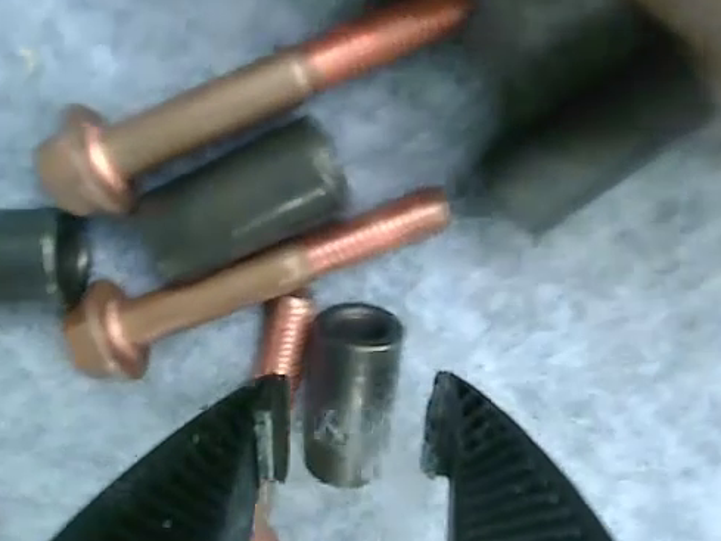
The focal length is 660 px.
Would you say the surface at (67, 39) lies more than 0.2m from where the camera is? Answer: No.
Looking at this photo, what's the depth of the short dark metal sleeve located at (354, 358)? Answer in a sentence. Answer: In this image, the depth of the short dark metal sleeve located at (354, 358) is roughly 0.123m.
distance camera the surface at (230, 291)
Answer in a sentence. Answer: The surface at (230, 291) is at a depth of 0.122m.
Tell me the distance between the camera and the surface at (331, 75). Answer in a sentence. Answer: The surface at (331, 75) has a depth from the camera of 0.109m.
